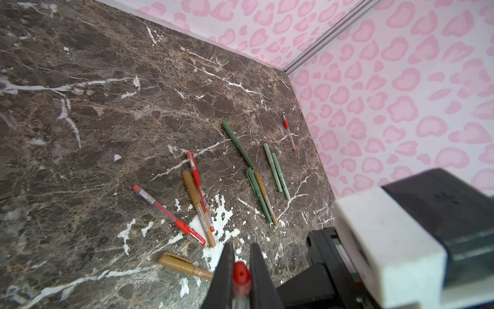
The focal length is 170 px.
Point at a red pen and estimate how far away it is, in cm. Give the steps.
Pixel: (179, 223)
Edges: (132, 186), (205, 244)
Size in the image = √((205 − 132)² + (244 − 186)²) = 93 px
Physical size ≈ 14.5 cm
Distance from the camera = focal length × physical size / size in the image = 170 × 14.5 / 93 = 26.5 cm
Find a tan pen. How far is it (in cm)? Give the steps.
Pixel: (187, 177)
Edges: (185, 171), (213, 246)
Size in the image = √((213 − 185)² + (246 − 171)²) = 80 px
Physical size ≈ 13.7 cm
Distance from the camera = focal length × physical size / size in the image = 170 × 13.7 / 80 = 29.1 cm
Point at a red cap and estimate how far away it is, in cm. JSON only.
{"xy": [240, 271], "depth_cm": 7.5}
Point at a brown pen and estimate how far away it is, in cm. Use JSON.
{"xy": [170, 260], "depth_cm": 25.9}
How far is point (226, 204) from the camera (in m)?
0.37
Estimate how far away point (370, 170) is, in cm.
70.8
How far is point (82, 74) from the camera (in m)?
0.27
